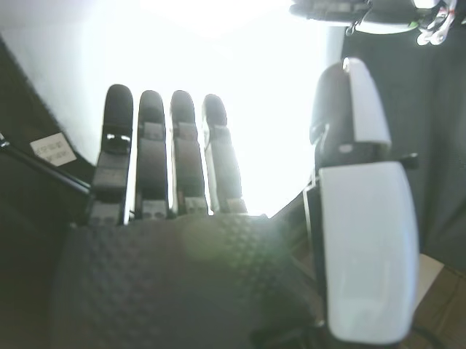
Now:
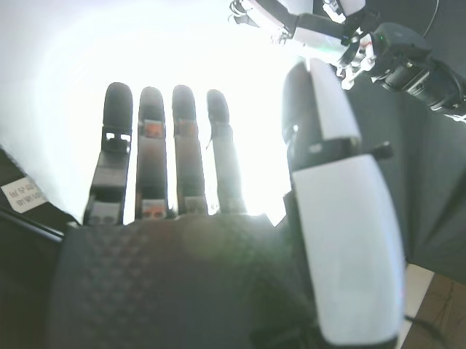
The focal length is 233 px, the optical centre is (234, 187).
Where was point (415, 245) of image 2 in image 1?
[428, 235]
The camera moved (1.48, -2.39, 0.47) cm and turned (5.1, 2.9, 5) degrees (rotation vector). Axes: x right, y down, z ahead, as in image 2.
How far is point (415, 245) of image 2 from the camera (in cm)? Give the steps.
In image 1: (428, 235)
Lens distortion: too large to triangulate
Depth ≈ 76.3 cm
